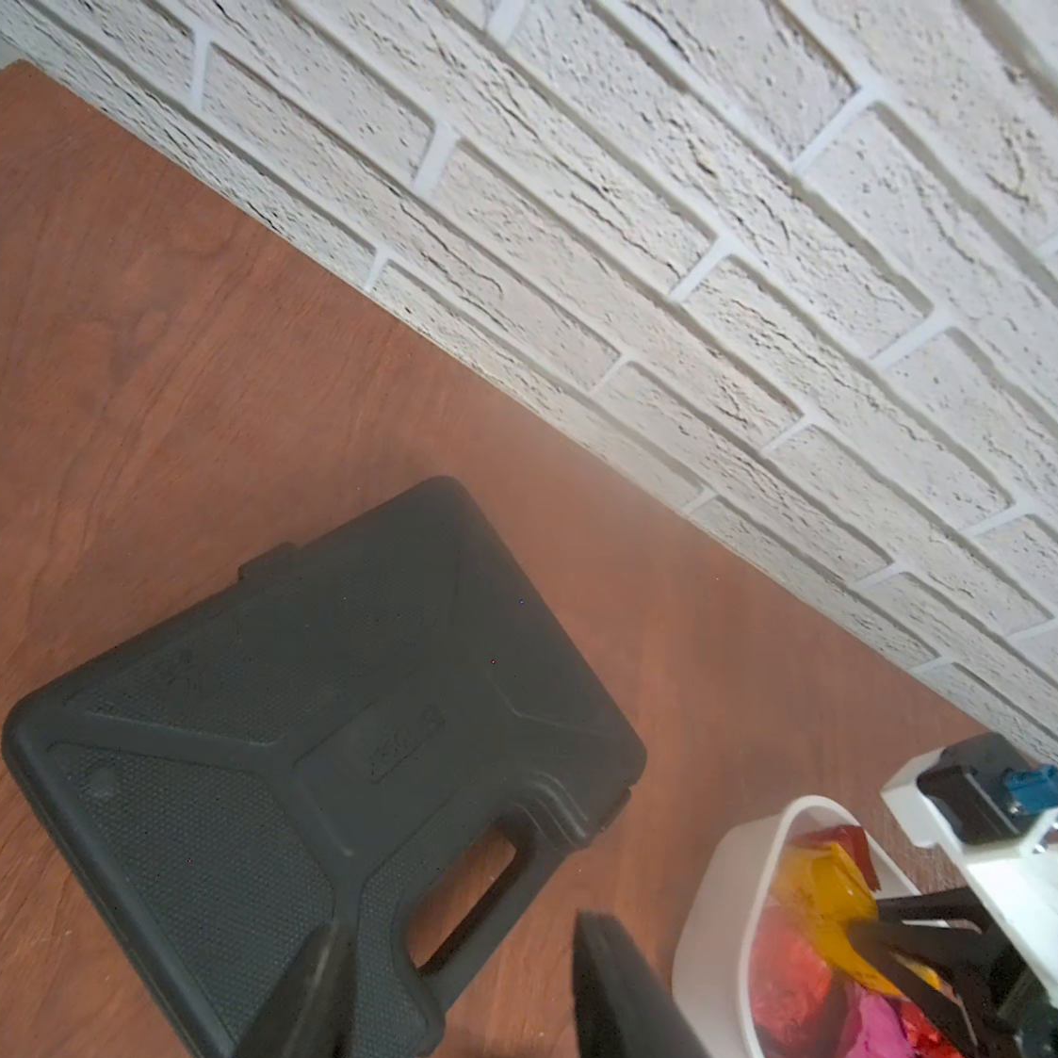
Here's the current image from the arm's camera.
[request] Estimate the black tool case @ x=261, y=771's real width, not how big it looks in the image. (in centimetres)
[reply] 22.5 cm.
